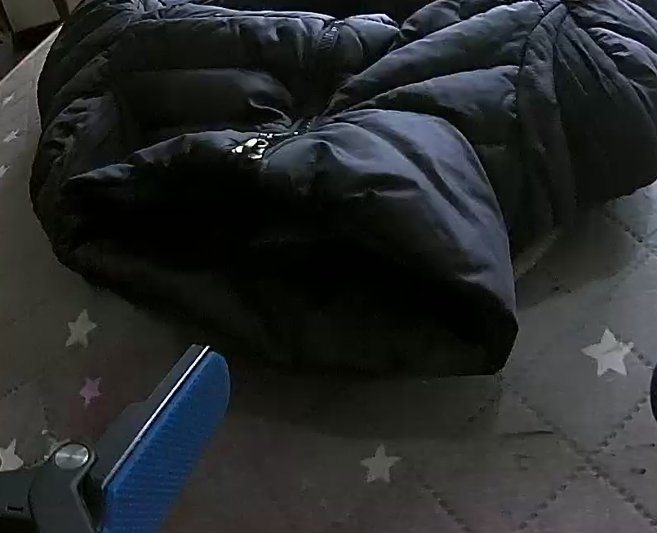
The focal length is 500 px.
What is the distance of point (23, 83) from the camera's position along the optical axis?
0.52m

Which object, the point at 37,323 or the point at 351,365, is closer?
the point at 351,365

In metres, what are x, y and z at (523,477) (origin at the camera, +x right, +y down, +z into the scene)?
(0.069, 0.083, 0.169)

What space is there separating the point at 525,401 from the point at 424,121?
120mm

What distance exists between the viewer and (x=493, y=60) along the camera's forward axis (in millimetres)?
206

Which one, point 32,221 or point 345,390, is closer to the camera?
point 345,390

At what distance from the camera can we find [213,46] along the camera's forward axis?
0.833 feet

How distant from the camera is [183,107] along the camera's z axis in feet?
0.84

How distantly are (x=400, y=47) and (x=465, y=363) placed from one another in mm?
162

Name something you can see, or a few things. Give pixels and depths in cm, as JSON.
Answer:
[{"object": "coat", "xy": [353, 129], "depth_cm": 18.6}]

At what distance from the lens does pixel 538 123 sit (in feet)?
0.63

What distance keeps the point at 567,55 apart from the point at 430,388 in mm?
163

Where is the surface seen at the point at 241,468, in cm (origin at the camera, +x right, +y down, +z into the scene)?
(-3.9, 8.4, 19.5)

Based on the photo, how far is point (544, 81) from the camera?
7.66 inches

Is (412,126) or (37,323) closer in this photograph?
(412,126)

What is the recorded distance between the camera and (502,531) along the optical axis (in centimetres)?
15.8

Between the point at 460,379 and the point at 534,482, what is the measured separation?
54mm

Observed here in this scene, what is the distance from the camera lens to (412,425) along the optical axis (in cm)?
19.3
